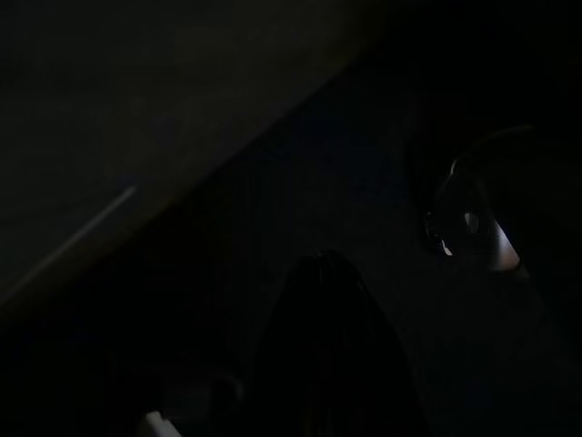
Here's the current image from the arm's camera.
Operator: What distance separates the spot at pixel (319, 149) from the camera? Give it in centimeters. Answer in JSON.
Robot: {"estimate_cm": 66.0}
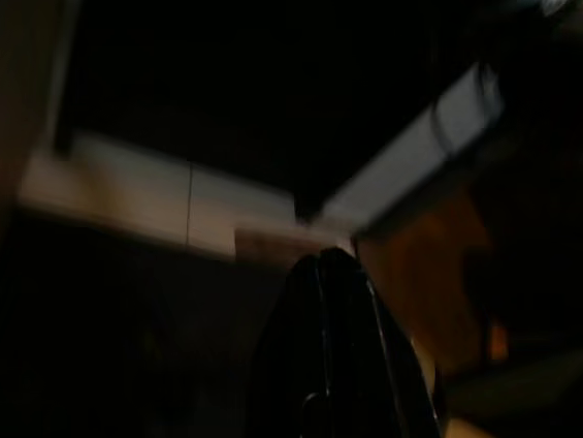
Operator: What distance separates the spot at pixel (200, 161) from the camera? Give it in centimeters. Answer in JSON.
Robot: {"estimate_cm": 103.1}
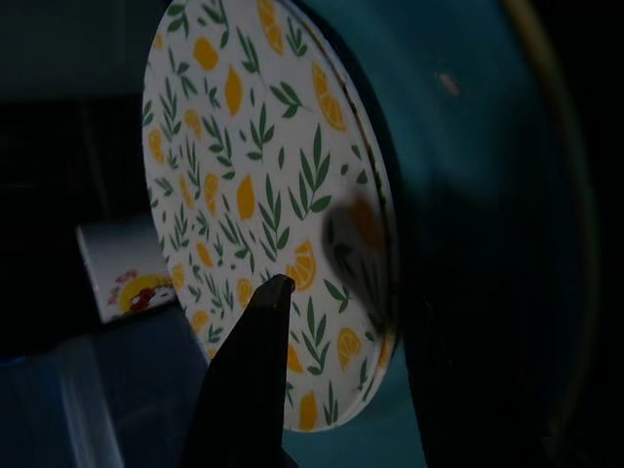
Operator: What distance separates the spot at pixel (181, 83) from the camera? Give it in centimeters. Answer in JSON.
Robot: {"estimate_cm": 17.8}
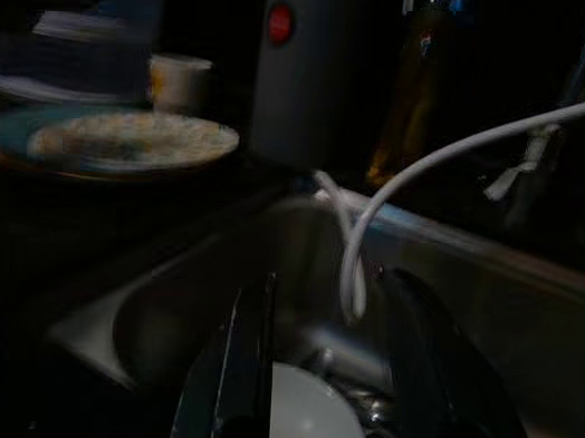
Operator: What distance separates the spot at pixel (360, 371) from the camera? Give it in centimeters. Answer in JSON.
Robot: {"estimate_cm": 58.0}
